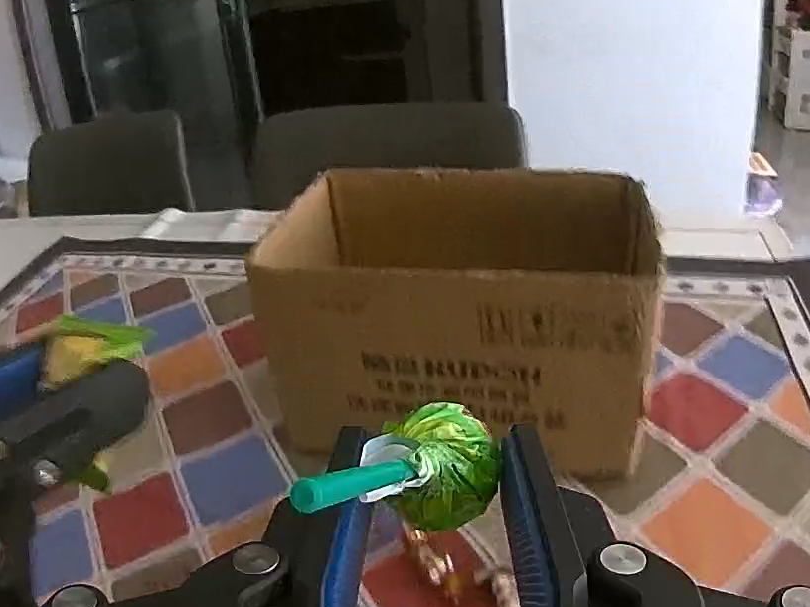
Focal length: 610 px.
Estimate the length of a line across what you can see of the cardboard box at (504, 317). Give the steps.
Real span: about 22.4 cm
Edges: (253, 299), (657, 329)
Span in the image = sqrt((657 - 253)^2 + (329 - 299)^2) = 405 px
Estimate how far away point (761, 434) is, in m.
0.380
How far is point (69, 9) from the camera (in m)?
1.587
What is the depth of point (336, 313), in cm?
33.6
